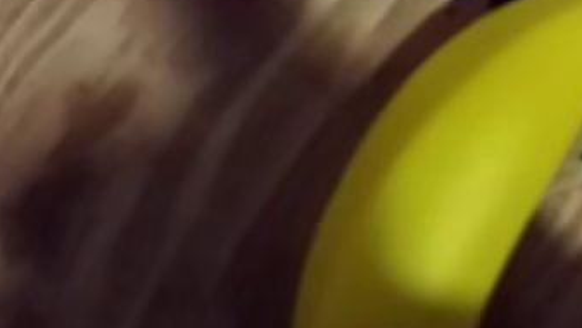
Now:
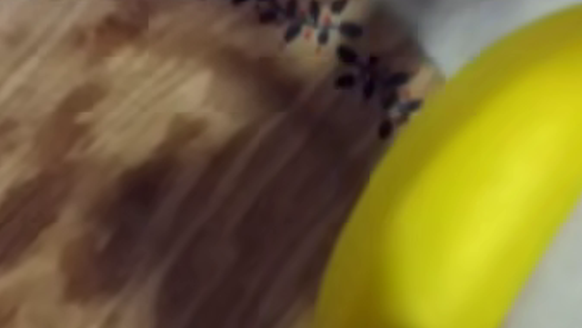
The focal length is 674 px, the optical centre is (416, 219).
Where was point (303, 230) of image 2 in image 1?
hidden
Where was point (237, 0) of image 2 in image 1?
out of view
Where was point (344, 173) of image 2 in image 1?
hidden
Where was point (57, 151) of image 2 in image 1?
out of view
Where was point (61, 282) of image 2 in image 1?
out of view
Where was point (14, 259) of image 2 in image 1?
out of view
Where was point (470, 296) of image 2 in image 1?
moved
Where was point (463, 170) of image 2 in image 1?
moved
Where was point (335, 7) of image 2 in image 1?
out of view
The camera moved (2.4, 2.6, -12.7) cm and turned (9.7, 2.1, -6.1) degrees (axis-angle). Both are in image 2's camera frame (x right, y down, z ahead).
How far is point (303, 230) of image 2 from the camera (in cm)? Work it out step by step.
Match in image 1: hidden, so can't triangulate
Depth ≈ 25.5 cm
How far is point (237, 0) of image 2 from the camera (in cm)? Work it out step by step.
Match in image 1: out of view, so can't triangulate
Depth ≈ 23.4 cm
